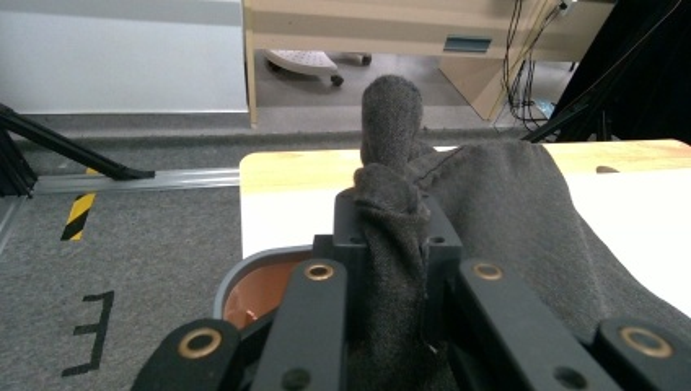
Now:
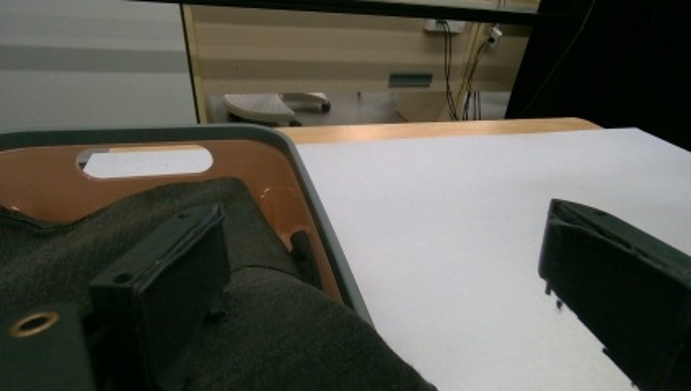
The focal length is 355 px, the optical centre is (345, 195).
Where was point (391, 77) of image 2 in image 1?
[448, 40]
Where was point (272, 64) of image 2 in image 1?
[327, 20]
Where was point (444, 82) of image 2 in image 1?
[503, 49]
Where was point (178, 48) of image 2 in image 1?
[234, 0]
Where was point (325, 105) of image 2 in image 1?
[366, 57]
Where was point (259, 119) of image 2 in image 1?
[300, 71]
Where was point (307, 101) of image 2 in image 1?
[348, 52]
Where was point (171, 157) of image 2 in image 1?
[313, 200]
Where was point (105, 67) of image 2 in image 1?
[156, 16]
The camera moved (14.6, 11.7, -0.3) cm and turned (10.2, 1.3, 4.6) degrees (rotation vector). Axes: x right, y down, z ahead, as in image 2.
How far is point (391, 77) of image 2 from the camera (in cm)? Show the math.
In image 1: (448, 40)
Lens distortion: small
With the camera's turn undone = (448, 40) rotated by (-10.2, -1.3, -4.6) degrees = (424, 104)
Shift in x = 424 - 391 = 33 px
Pixels from centre = 424 - 345 = 79 px
Depth = (focal length * move right - pixels from centre * move ahead) / shift = (355 * 14.6 - 79 * (-0.3)) / 33 = (5183 - (-23.7)) / 33 = 5206.7 / 33 = 157.8 cm
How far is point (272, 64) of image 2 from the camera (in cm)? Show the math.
In image 1: (327, 20)
Lens distortion: small
With the camera's turn undone = (327, 20) rotated by (-10.2, -1.3, -4.6) degrees = (310, 95)
Shift in x = 310 - 272 = 38 px
Pixels from centre = 310 - 345 = -35 px
Depth = (focal length * move right - pixels from centre * move ahead) / shift = (355 * 14.6 - (-35) * (-0.3)) / 38 = (5183 - 10.5) / 38 = 5172.5 / 38 = 136.1 cm
